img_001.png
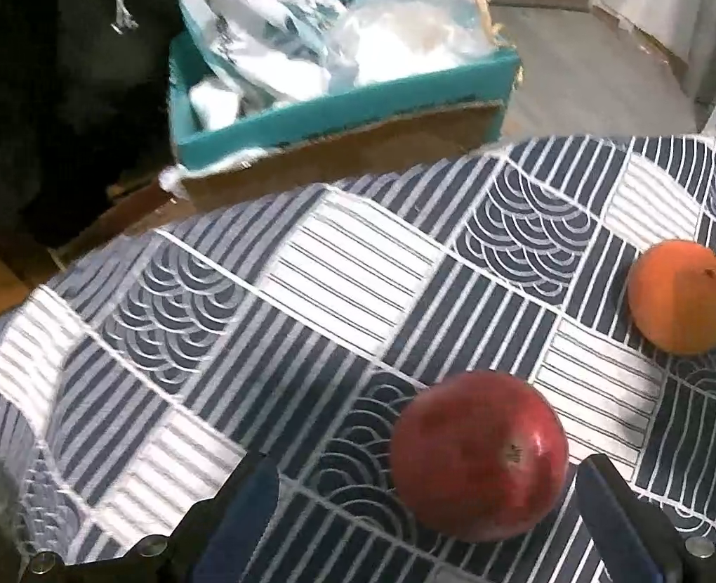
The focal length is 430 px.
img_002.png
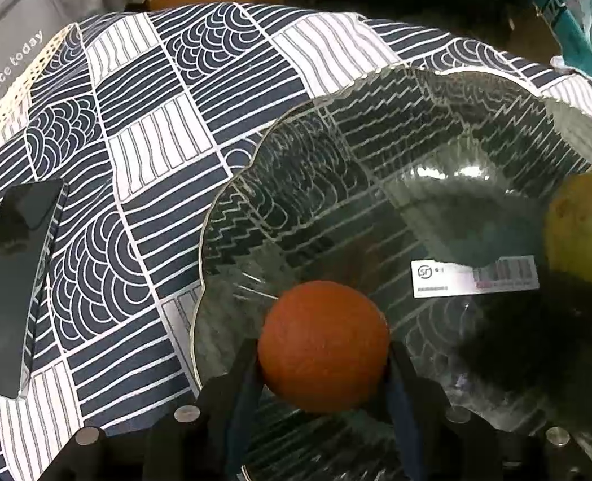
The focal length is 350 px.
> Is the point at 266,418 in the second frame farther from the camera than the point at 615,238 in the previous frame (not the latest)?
No
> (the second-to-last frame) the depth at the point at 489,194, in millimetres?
239
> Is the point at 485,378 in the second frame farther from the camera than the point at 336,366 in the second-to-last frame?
No
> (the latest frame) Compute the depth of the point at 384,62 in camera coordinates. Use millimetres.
218
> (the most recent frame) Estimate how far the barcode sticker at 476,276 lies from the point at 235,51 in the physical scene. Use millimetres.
229
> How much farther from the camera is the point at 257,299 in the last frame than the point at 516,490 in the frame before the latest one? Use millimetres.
50
